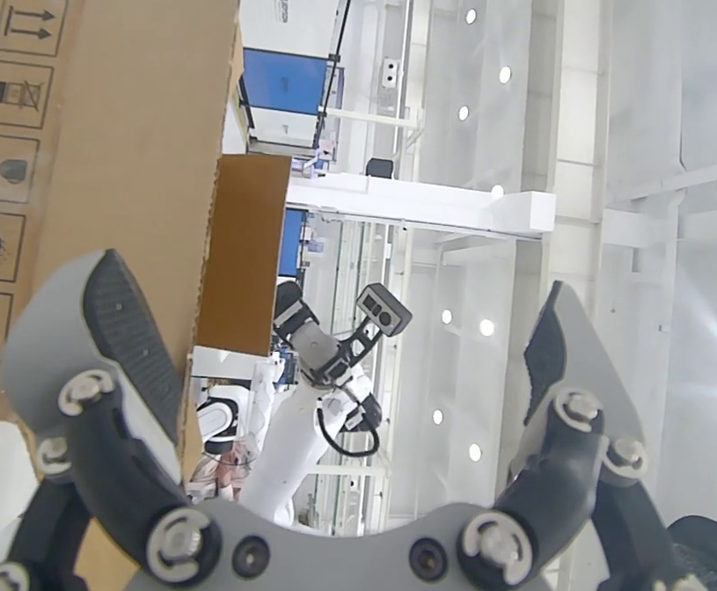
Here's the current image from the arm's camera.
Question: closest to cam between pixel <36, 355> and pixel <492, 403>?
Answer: Pixel <36, 355>.

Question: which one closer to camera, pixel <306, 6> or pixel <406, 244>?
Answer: Pixel <306, 6>.

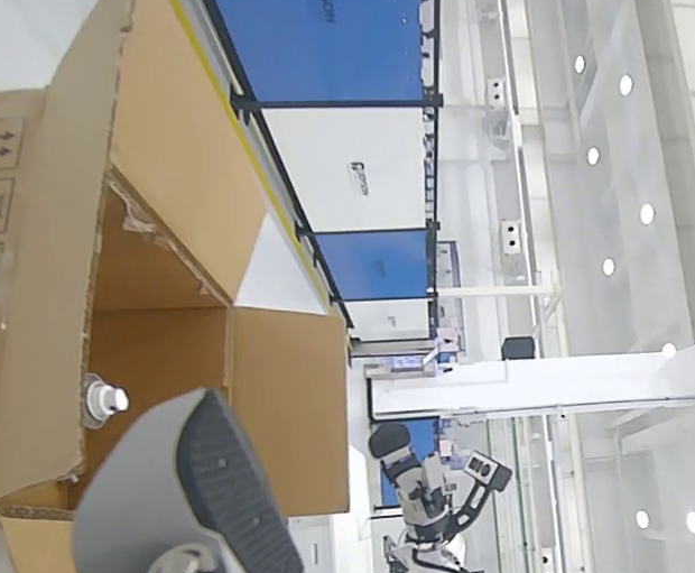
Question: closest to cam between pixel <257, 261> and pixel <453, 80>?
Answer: Pixel <257, 261>.

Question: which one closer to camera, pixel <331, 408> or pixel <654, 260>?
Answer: Pixel <331, 408>.

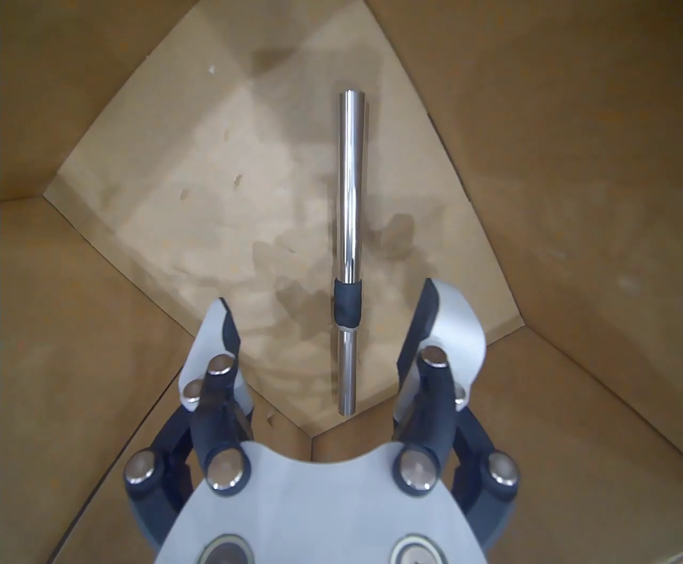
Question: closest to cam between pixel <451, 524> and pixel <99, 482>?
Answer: Pixel <451, 524>.

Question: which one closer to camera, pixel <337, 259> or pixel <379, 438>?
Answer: Pixel <337, 259>.

